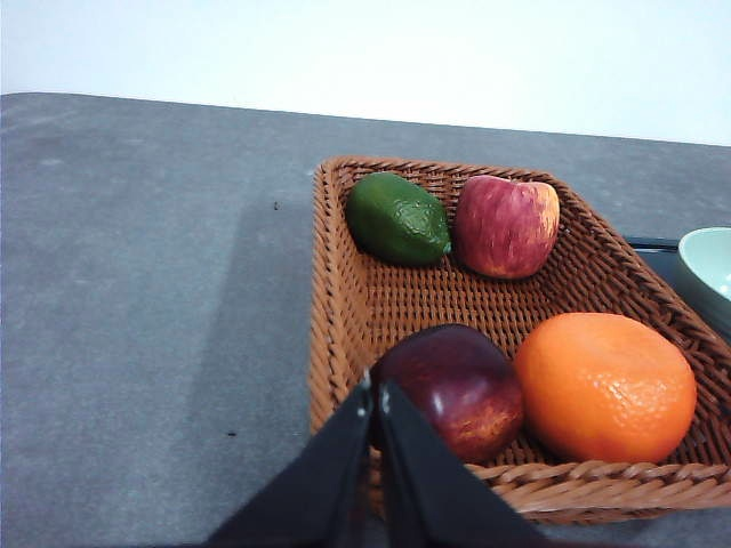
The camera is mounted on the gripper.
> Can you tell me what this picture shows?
A brown woven basket holding several pieces of fruit sits on a gray surface, with dark gripper fingers at the bottom edge and part of a pale green dish on the right.
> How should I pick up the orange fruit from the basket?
Grip it gently around its sides and lift it straight up so it clears the basket's rim.
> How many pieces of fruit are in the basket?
Four pieces
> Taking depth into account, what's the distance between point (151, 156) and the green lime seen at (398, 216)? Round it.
30 centimetres
